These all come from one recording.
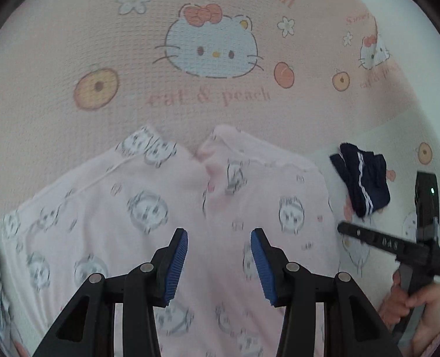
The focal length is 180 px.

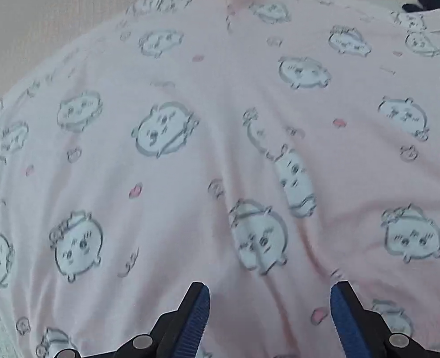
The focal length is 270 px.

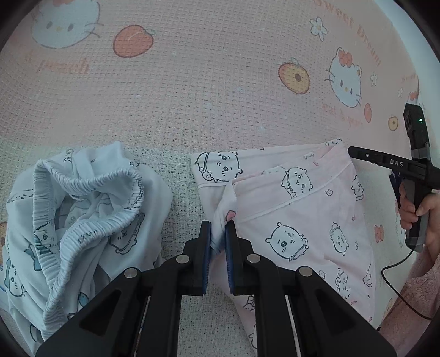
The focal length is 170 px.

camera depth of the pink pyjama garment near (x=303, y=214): 178 millimetres
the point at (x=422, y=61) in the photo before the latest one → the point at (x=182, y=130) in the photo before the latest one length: 265 millimetres
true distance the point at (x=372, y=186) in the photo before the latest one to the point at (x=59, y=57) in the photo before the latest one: 360 millimetres
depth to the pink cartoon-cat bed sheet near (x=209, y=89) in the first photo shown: 251 millimetres
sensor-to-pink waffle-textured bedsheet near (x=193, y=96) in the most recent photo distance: 188 millimetres
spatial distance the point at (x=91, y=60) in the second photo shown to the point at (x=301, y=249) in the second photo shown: 279 millimetres
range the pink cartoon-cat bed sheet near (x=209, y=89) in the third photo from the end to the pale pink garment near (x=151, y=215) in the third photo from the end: 194 millimetres
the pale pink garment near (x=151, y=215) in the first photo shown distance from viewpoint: 178 millimetres
